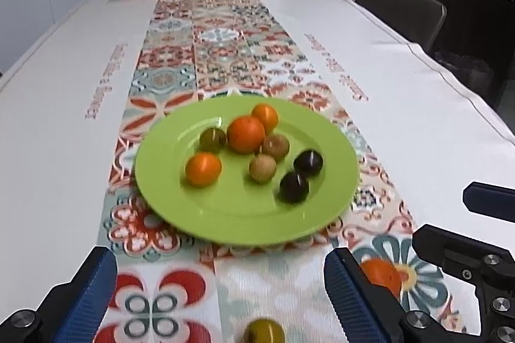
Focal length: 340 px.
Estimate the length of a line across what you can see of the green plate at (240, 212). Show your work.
Physical span ≈ 21.2 cm
Opposite edges: (135, 170), (358, 170)
Span in the image = 358 - 135 = 223 px
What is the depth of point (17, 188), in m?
0.327
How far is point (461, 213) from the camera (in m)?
0.282
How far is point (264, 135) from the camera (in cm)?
34.2
